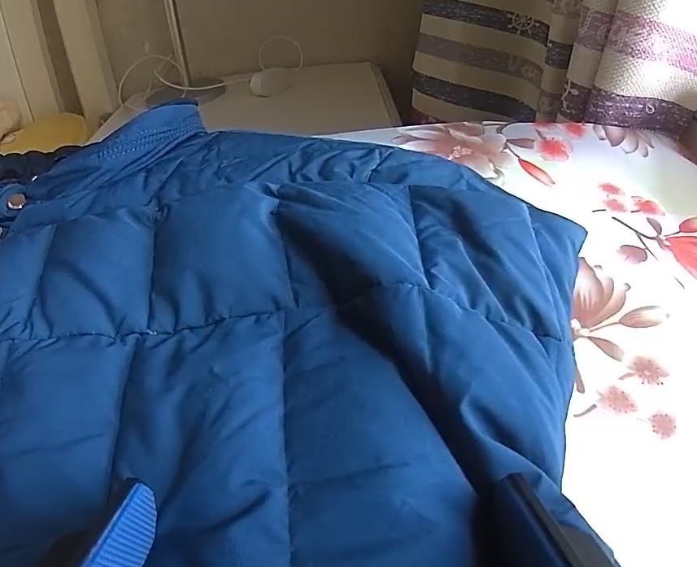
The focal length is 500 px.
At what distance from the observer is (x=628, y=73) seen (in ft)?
0.935

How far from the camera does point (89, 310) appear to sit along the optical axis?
152 mm

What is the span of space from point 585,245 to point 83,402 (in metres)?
0.227

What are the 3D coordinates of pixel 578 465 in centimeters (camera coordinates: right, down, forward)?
(7.6, 5.6, 14.3)

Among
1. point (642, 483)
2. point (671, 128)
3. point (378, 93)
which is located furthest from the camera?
point (378, 93)

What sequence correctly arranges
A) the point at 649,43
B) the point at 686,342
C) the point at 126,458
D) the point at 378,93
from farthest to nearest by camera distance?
1. the point at 378,93
2. the point at 649,43
3. the point at 686,342
4. the point at 126,458

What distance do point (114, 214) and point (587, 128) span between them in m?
0.301

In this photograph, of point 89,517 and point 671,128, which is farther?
point 671,128

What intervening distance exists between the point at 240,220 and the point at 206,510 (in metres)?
0.105

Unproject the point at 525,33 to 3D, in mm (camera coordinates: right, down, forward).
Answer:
(236, -340, 585)

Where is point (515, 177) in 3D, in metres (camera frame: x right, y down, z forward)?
(0.098, -0.064, 0.282)

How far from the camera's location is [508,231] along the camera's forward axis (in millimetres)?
177

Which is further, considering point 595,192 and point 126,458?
point 595,192

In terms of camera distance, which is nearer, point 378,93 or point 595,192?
point 595,192

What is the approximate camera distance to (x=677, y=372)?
169mm

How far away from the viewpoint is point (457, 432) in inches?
4.40

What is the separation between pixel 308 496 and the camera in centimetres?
10.2

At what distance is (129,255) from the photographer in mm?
170

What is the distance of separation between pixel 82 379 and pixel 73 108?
1.017 metres

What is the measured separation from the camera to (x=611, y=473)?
0.140m

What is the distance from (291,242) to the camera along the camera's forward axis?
0.549 feet

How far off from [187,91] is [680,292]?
34.44 inches

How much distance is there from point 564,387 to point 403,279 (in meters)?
0.058
